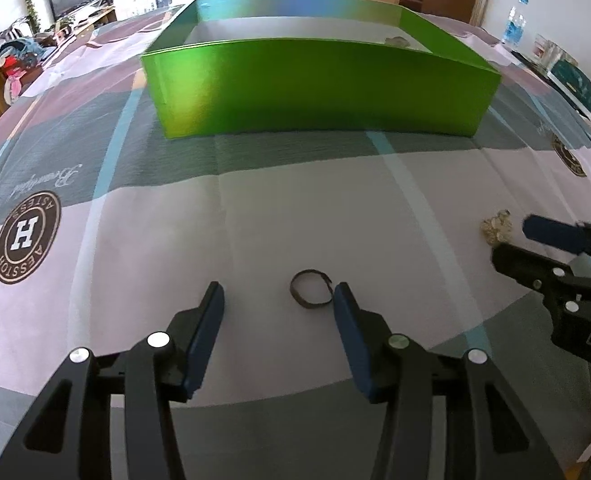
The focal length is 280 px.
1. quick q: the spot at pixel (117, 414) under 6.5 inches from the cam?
yes
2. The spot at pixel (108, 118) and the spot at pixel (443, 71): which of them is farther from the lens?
the spot at pixel (108, 118)
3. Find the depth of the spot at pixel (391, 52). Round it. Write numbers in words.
five inches
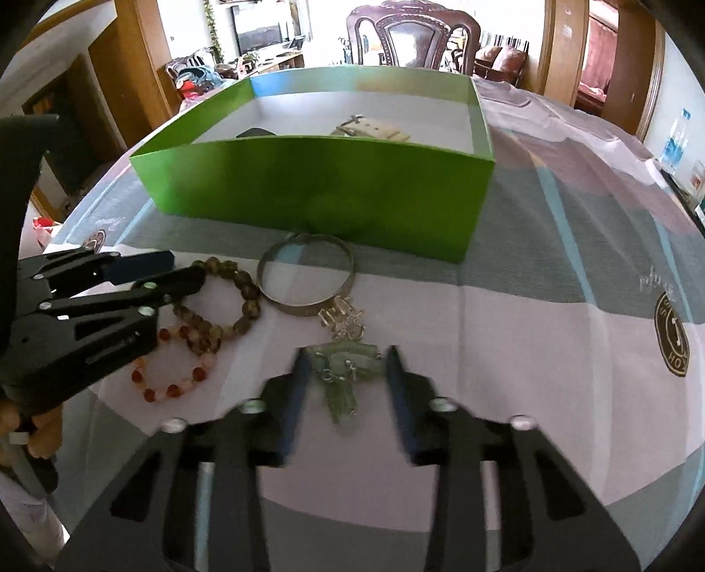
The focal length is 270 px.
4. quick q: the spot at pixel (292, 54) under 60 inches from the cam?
no
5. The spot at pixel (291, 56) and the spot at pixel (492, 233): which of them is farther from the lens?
the spot at pixel (291, 56)
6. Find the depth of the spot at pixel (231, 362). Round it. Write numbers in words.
five inches
